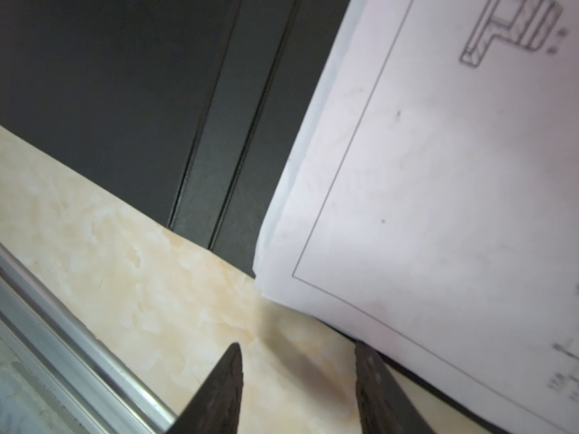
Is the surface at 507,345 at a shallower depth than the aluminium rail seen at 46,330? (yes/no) yes
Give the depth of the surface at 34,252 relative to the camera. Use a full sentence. The estimated depth of the surface at 34,252 from the camera is 6.1 inches.
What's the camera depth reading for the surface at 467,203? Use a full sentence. The surface at 467,203 appears at a camera distance of 2.9 inches.
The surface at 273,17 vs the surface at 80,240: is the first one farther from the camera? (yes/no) no
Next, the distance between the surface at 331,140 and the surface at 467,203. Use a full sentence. The distance from the surface at 331,140 to the surface at 467,203 is 1.8 inches.
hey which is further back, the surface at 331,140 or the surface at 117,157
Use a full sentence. Between the surface at 117,157 and the surface at 331,140, the one that lies farther from the camera is the surface at 117,157.
